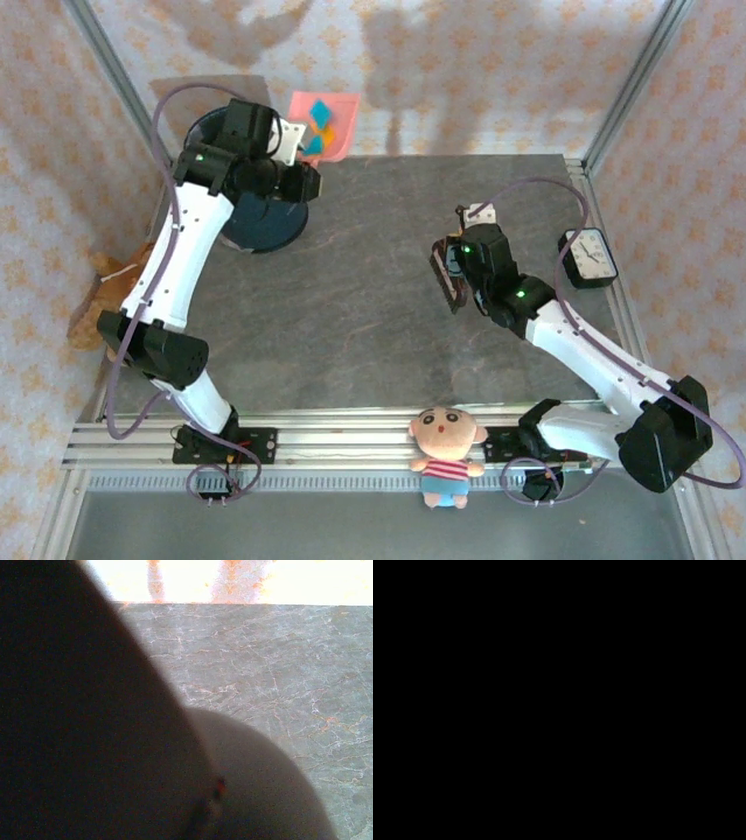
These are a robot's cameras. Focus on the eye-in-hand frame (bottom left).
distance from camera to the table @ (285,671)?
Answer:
~411 millimetres
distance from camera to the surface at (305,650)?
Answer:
~435 millimetres
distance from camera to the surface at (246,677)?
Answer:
~408 millimetres
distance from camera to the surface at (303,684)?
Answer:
~394 millimetres
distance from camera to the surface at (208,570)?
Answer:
~472 millimetres
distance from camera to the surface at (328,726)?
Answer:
~352 millimetres
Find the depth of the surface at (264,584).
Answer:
~483 millimetres
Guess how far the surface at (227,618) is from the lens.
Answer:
~491 millimetres
